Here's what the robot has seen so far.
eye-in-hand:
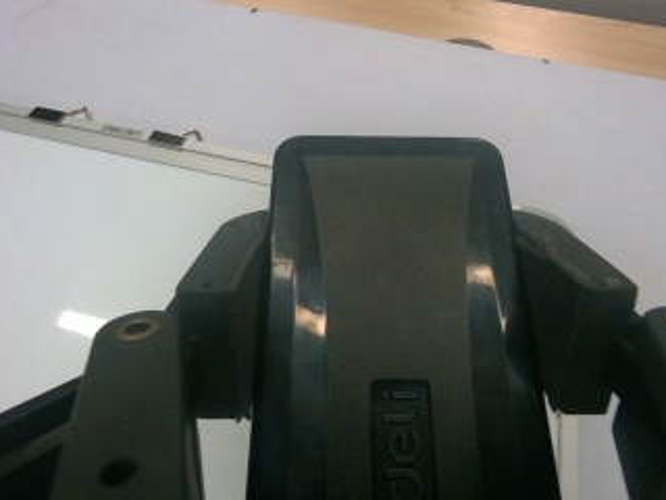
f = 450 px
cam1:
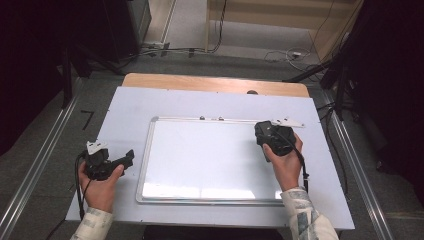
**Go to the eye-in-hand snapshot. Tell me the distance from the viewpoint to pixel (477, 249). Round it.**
8 centimetres

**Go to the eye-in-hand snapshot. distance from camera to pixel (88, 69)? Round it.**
28 centimetres

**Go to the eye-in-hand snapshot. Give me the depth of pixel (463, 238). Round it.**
8 centimetres

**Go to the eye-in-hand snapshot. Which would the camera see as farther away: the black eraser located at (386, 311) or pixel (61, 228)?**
pixel (61, 228)

